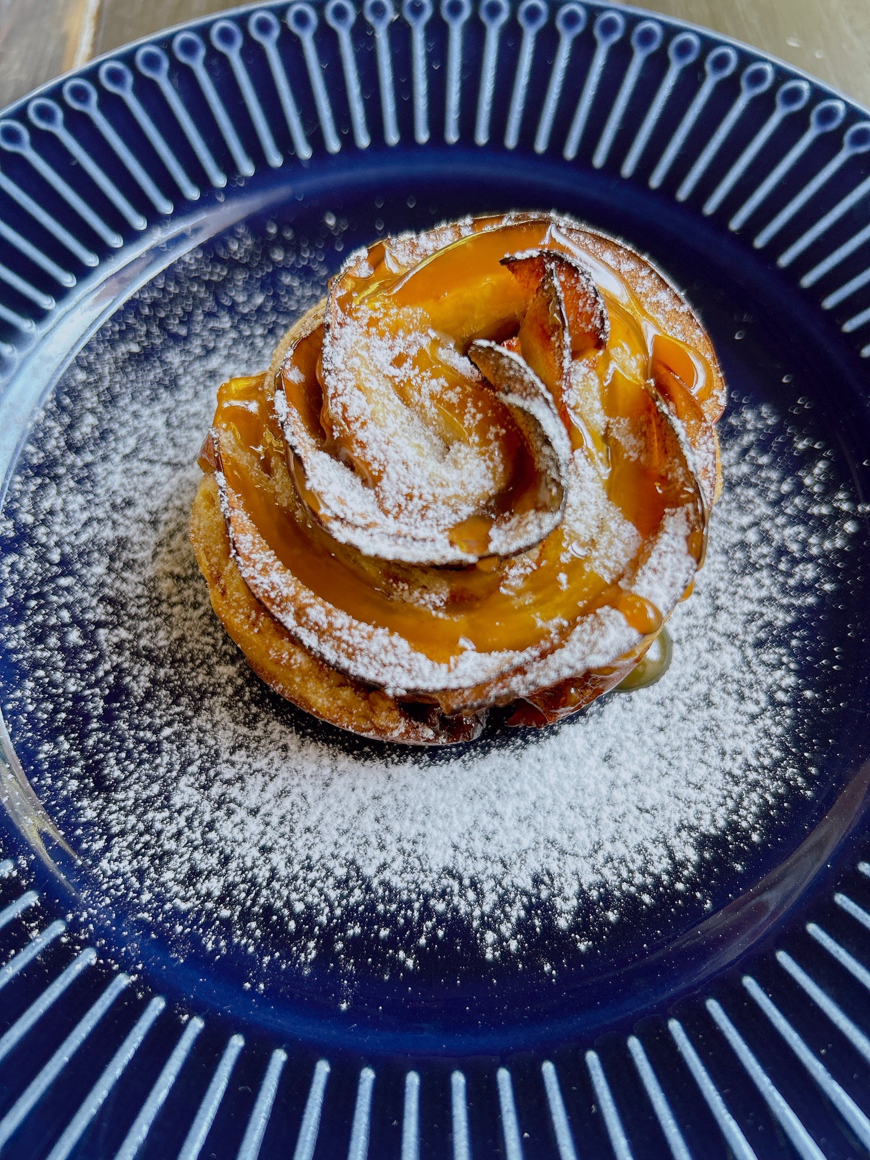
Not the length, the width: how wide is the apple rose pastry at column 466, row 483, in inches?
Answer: 3.5 inches or so.
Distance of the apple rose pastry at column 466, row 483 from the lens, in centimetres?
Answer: Estimated at 15.0 centimetres.
